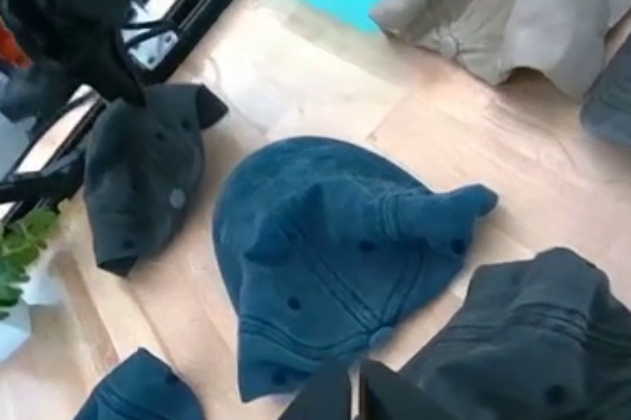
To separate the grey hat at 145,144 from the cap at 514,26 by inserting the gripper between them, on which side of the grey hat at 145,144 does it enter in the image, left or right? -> right
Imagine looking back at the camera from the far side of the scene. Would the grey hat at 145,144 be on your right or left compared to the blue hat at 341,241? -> right
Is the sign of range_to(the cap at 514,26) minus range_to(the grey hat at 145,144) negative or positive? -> negative
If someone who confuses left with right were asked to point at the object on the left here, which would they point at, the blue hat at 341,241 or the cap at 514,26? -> the cap
